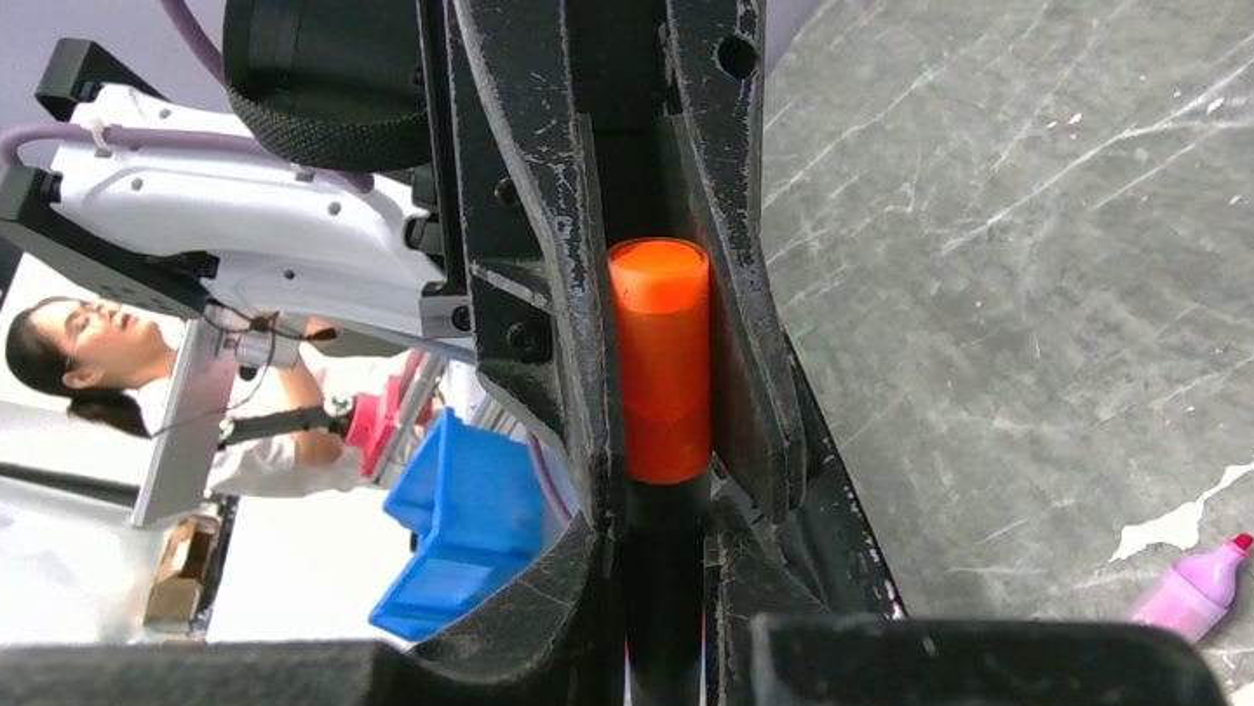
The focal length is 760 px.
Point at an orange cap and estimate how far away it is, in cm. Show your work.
Position in the image: (659, 265)
Opposite edges: (660, 239), (660, 483)
Size in the image = 483 - 239 = 244 px
Actual size ≈ 3.7 cm
Depth = focal length * actual size / size in the image = 760 * 3.7 / 244 = 11.5 cm
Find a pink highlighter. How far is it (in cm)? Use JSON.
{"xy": [1183, 605], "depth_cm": 26.8}
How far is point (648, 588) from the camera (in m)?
0.12
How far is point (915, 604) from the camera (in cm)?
37.9
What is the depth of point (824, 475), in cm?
45.7
